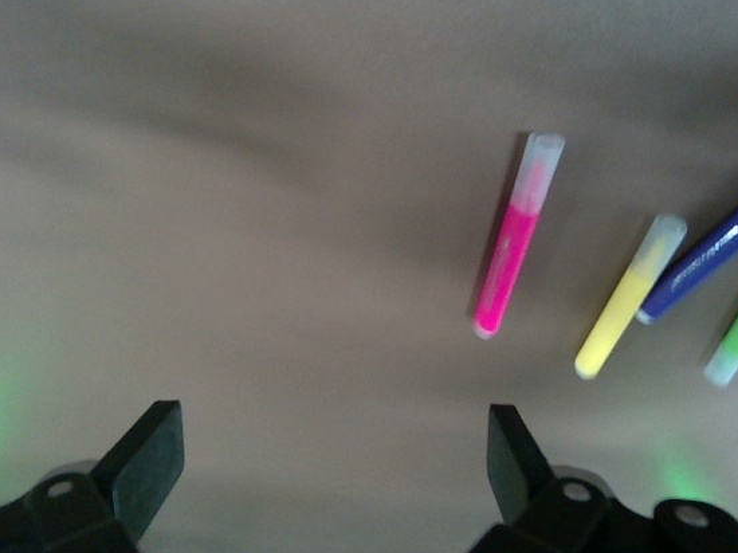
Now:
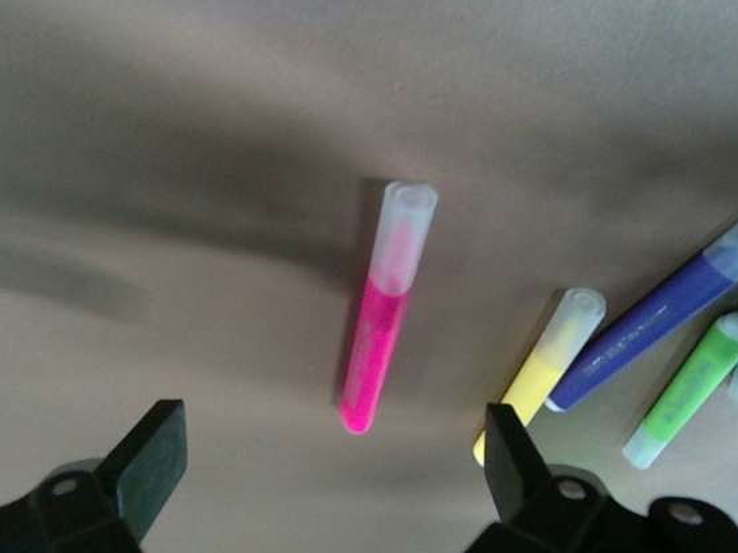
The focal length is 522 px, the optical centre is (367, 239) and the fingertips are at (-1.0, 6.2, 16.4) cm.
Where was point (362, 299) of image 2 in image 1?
[504, 219]
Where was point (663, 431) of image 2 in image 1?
out of view
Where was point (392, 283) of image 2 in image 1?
[528, 205]
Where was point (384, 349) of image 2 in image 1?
[516, 260]
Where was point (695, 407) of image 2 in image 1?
out of view
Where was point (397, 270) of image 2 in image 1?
[533, 194]
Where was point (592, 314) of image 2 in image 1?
[676, 233]
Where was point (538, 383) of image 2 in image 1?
[632, 294]
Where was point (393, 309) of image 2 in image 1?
[527, 226]
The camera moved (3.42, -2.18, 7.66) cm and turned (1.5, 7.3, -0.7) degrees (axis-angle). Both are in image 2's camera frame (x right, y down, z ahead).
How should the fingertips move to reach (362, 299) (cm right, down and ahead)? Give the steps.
Match in image 1: (504, 219)
Lens distortion: small
Corrected for the turn = (504, 219) rotated by (-1.5, -7.3, 0.7) degrees = (435, 234)
Disparity in x = 435 - 362 = 73 px
Pixels from centre = 435 - 367 = 68 px
Depth = (focal length × move right - pixels from centre × move ahead) / disparity = (522 × 3.42 - 68 × 7.66) / 73 = (1785.24 - 520.88) / 73 = 1264.36 / 73 = 17.3 cm
Right of the camera = (x - centre x) × depth / focal length = (362 - 367) × 17.3 / 522 = -0.2 cm
Down from the camera = (y - centre y) × depth / focal length = (299 - 239) × 17.3 / 522 = 2.0 cm
From the fingertips = (right, down, depth) - fingertips = (-0.2, 2.0, 17.3) - (-1.0, 6.2, 16.4) = (0.8, -4.2, 0.9) cm
Would closing now pinch that exact spot? no
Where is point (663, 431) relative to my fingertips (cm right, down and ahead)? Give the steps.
Match in image 1: out of view, so can't triangulate
Estimated depth ≈ 26.2 cm
Right of the camera ≈ 15.0 cm
Down from the camera ≈ 9.8 cm
From the fingertips = (right, down, depth) - fingertips = (15.0, 9.8, 26.2) - (-1.0, 6.2, 16.4) = (16.0, 3.6, 9.8) cm
Would closing now pinch that exact spot? no
